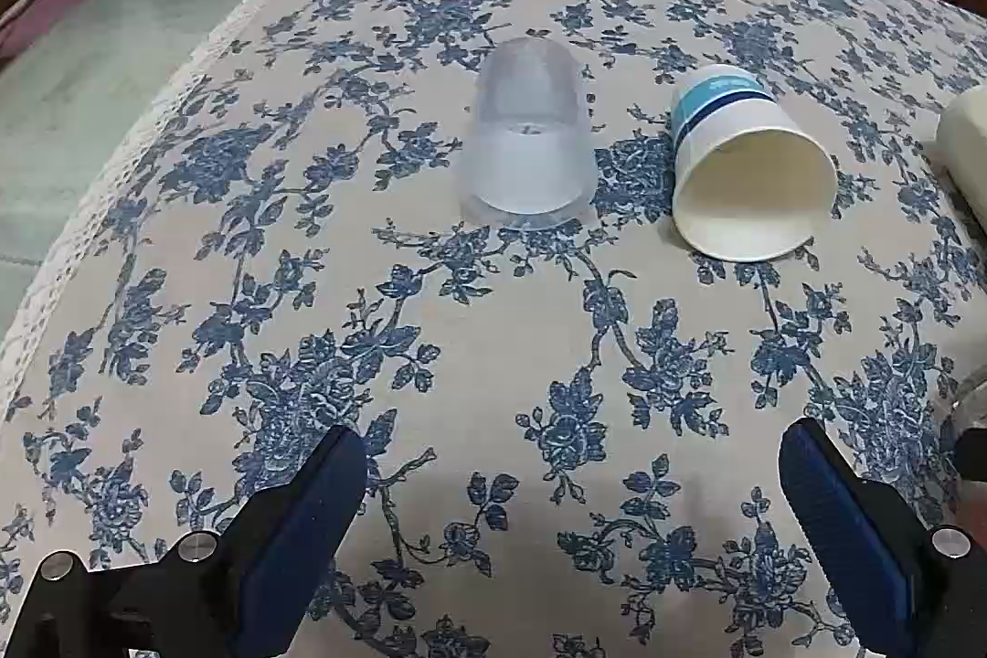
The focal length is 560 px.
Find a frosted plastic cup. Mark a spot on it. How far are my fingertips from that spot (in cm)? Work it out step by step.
Where the fingertips would meet: pixel (574, 421), depth: about 13.1 cm
Frosted plastic cup: pixel (527, 163), depth: about 23.3 cm
Ahead = object depth - fingertip depth = 23.3 - 13.1 = 10.2 cm
Right of the fingertips: about -2.0 cm
Down from the fingertips: about -8.2 cm
Distance = sqrt(ahead^2 + right^2 + down^2) = sqrt(10.2^2 + (-2.0)^2 + (-8.2)^2) = 13.2 cm
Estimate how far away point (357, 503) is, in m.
0.106
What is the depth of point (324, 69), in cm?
32.4
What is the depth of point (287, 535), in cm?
7.6
